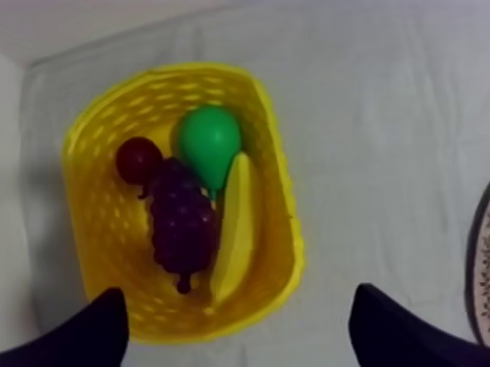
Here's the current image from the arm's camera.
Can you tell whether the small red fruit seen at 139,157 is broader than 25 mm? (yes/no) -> yes
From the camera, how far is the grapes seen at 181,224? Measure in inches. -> Close to 13.2 in.
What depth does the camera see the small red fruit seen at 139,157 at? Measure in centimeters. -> Somewhere near 37.3 cm.
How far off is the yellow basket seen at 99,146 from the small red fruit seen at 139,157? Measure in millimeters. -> ~43 mm
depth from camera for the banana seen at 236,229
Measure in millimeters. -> Around 331 mm.
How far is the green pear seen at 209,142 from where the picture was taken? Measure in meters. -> 0.349 m.
